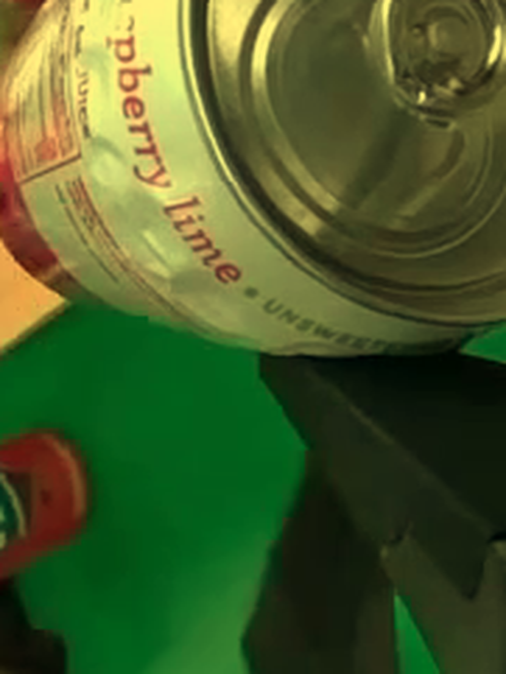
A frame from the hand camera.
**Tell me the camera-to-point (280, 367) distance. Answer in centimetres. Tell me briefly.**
It's roughly 10.1 cm from the lens.

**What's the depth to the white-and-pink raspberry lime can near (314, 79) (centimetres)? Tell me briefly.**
Close to 8.1 cm.

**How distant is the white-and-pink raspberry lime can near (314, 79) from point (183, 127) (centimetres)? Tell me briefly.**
It comes to 1.3 cm.

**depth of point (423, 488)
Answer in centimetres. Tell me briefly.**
It's about 7.2 cm away.

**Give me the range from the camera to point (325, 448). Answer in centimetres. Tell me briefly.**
Around 9.0 cm.

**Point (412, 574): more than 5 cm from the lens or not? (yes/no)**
Yes.

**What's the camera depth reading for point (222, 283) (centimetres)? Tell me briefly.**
Approximately 8.7 cm.

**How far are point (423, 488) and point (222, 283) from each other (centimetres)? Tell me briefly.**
roughly 2.7 cm

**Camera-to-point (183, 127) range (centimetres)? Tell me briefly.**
I'd estimate 7.7 cm.

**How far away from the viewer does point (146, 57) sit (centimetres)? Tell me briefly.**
7.8 cm.

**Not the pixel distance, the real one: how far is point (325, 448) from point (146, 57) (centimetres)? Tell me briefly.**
roughly 4.0 cm

